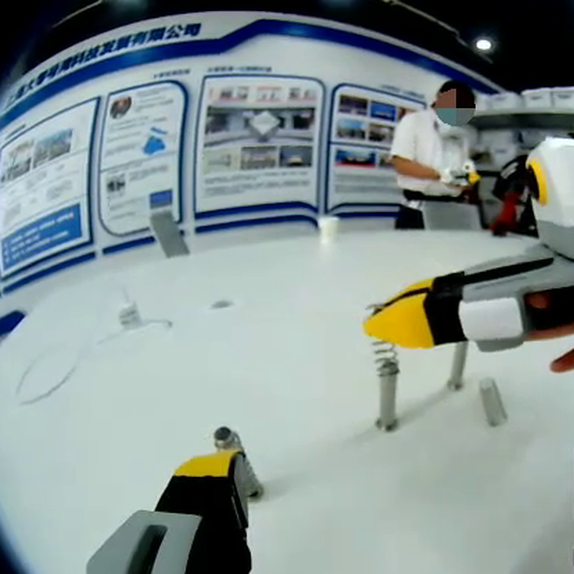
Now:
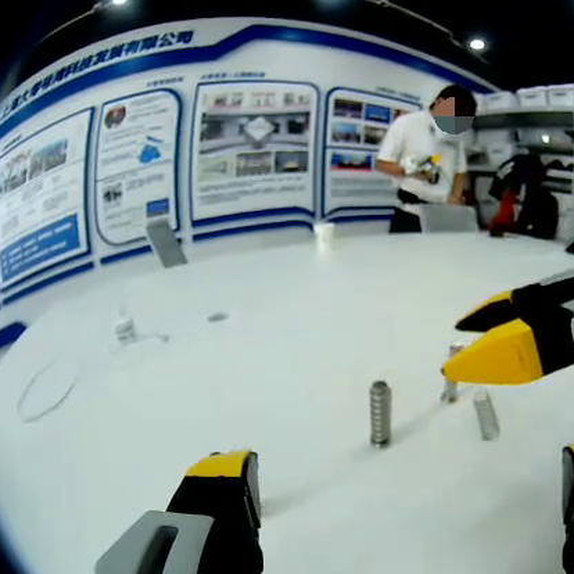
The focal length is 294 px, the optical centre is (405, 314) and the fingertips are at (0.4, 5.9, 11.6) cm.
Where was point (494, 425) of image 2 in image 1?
[502, 412]
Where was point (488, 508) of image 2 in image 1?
[494, 494]
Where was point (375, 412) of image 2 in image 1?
[383, 395]
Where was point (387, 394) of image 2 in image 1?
[394, 376]
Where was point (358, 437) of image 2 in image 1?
[361, 421]
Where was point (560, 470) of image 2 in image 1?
[573, 468]
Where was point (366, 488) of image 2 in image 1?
[371, 471]
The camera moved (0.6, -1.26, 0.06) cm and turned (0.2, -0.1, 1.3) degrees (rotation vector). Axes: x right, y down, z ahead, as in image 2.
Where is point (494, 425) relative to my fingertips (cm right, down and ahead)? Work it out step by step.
In image 1: (502, 412)
Lens distortion: too large to triangulate
Depth by eye ≈ 22.6 cm
Right of the camera ≈ 7.5 cm
Down from the camera ≈ 9.3 cm
Offset = (right, down, depth) − fingertips = (7.5, 9.3, 22.6) − (0.4, 5.9, 11.6) = (7.1, 3.4, 11.0) cm
Between the fingers? no
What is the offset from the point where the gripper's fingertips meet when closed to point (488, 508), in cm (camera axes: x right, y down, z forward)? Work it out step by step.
In image 1: (494, 494)
Lens distortion: too large to triangulate
Depth by eye ≈ 16.1 cm
Right of the camera ≈ 5.6 cm
Down from the camera ≈ 13.0 cm
Offset = (right, down, depth) − fingertips = (5.6, 13.0, 16.1) − (0.4, 5.9, 11.6) = (5.2, 7.1, 4.5) cm
Between the fingers? no
